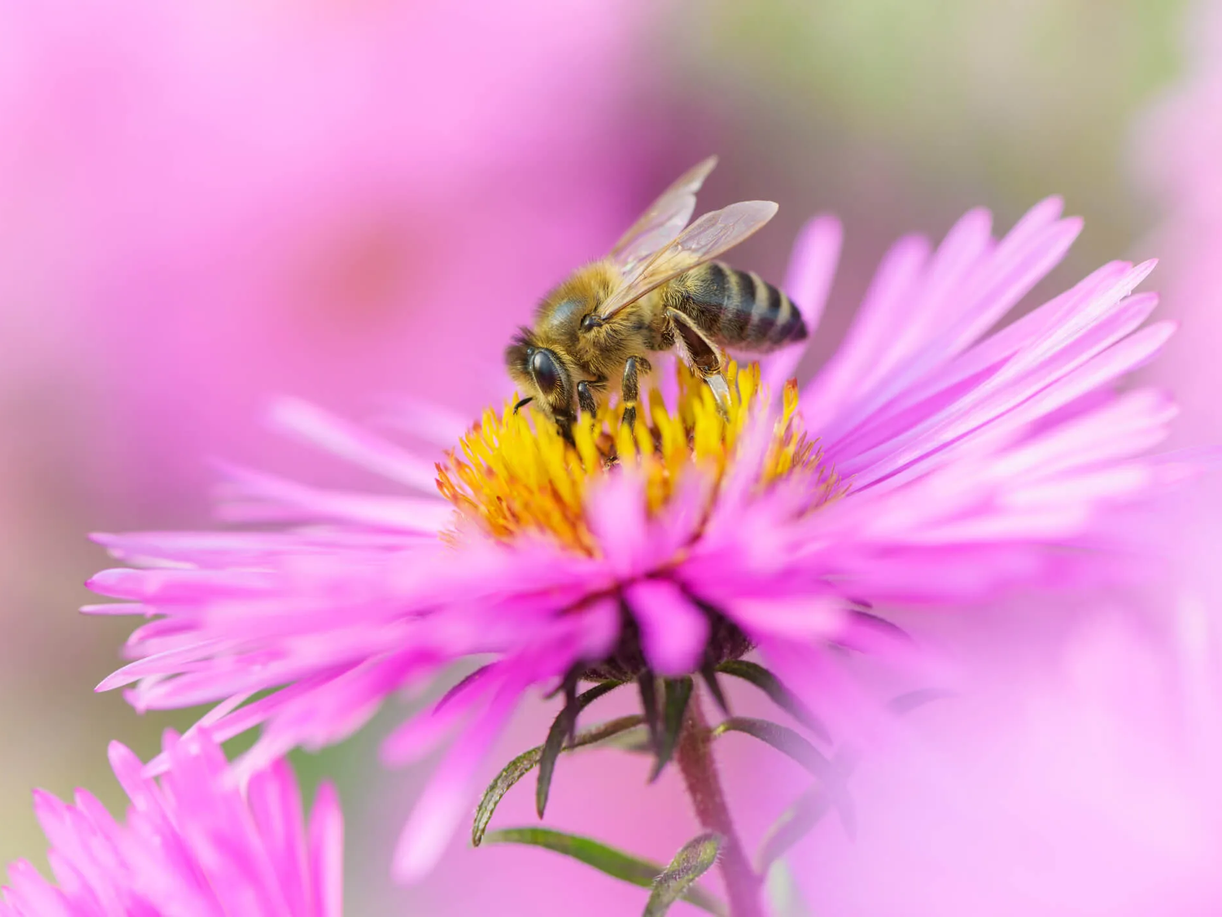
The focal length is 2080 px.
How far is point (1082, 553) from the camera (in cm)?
6.9
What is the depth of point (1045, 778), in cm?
7.6
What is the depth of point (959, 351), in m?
0.091
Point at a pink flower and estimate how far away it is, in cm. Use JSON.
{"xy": [677, 521], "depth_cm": 7.3}
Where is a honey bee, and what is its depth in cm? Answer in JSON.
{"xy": [651, 308], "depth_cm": 9.7}
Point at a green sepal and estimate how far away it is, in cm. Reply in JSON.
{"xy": [532, 761], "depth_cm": 7.3}
